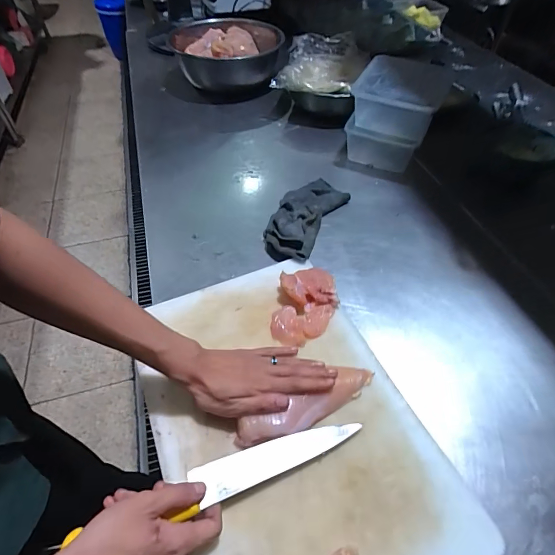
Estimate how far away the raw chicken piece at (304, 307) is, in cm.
53.9
